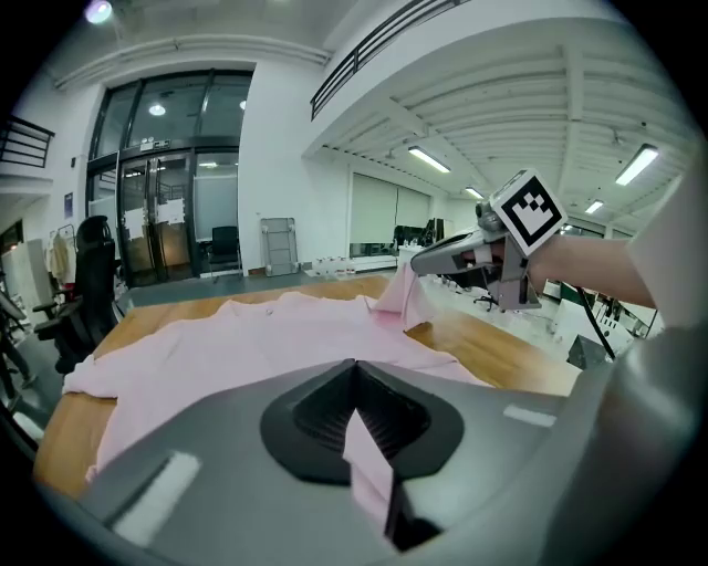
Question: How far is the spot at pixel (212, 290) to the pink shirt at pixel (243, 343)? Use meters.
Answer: 2.9 m

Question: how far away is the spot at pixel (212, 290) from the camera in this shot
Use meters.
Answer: 2.3 m

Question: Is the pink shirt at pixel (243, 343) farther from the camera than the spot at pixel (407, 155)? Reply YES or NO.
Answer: NO

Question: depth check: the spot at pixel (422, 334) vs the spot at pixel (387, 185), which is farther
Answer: the spot at pixel (387, 185)

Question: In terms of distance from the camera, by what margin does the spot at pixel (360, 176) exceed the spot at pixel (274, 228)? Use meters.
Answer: 0.8 m

